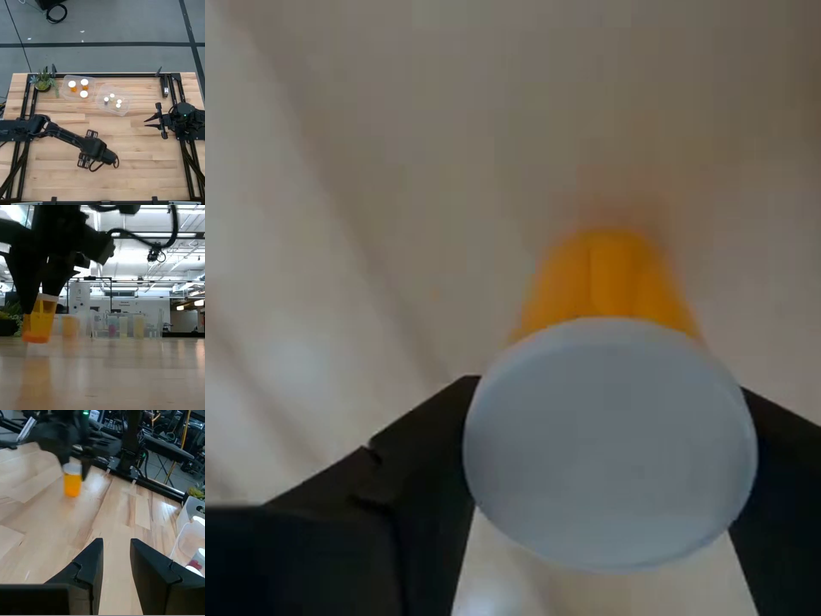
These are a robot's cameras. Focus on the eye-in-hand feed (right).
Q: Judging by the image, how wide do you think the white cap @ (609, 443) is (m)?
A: I'd estimate 0.041 meters.
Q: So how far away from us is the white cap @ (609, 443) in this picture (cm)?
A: Maybe 7.8 centimeters.
